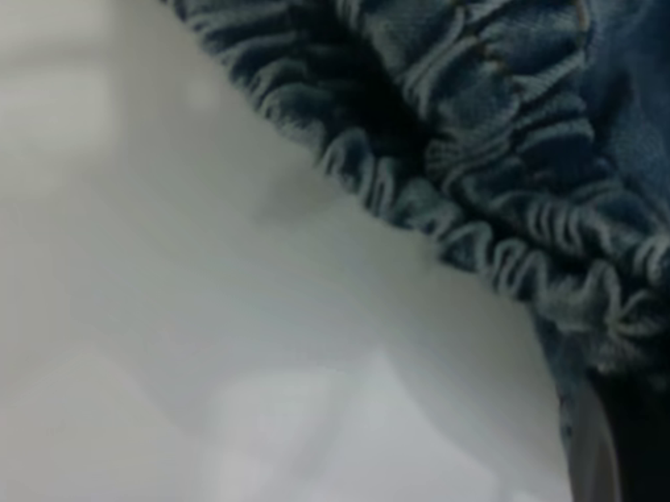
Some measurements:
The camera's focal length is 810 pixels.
Is the point at (x=103, y=25) farther from the camera than the point at (x=398, y=424), or is it the other way around?
Answer:
The point at (x=398, y=424).
Is the point at (x=118, y=12) farther from the camera than the point at (x=294, y=435), or is it the other way around?
Answer:
The point at (x=294, y=435).
What's the z-distance of the point at (x=216, y=426) from the camera?
Answer:
About 19 cm.
